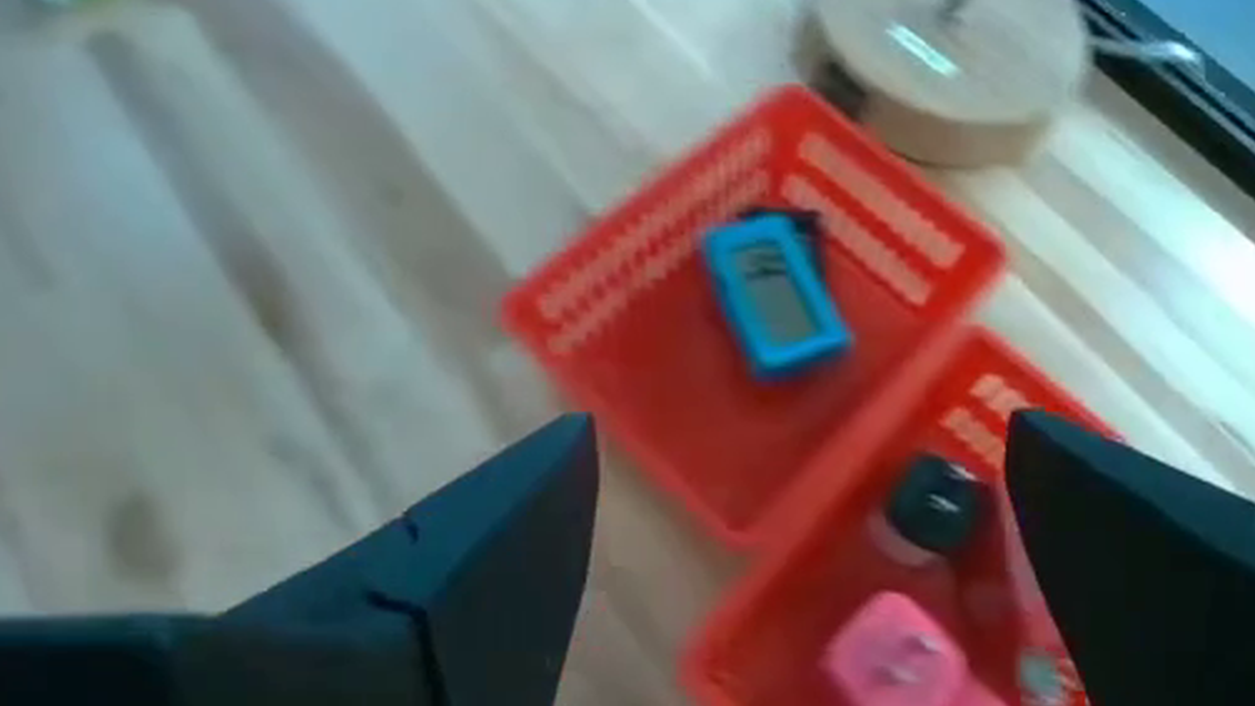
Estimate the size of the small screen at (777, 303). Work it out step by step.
Actual span: about 6.5 cm
Opposite edges: (749, 212), (800, 374)
Apparent span = sqrt((800 - 749)^2 + (374 - 212)^2) = 170 px
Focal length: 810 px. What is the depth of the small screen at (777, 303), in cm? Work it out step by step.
Depth = focal length * actual span / apparent span = 810 * 6.5 / 170 = 31.0 cm
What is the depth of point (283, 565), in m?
0.262
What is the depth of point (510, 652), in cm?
7.5
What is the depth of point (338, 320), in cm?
30.5
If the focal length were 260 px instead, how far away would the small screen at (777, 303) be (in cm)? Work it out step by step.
Depth = focal length * actual span / apparent span = 260 * 6.5 / 170 = 9.9 cm
